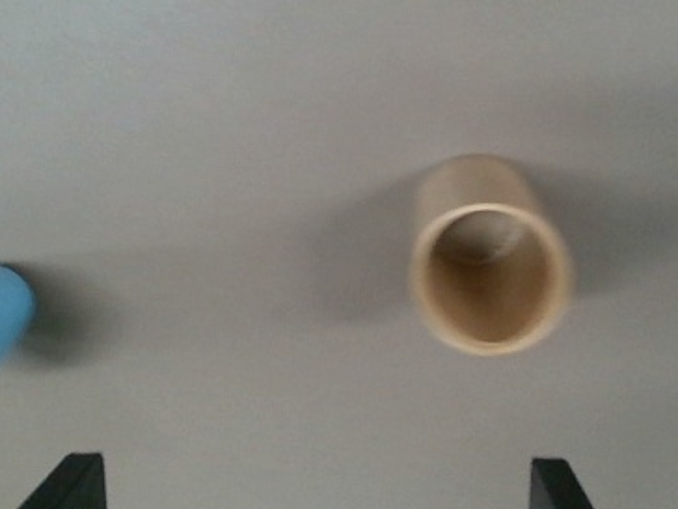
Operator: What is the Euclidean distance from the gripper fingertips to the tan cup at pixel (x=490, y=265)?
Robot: 0.327 metres
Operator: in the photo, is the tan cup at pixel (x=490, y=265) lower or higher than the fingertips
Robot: higher
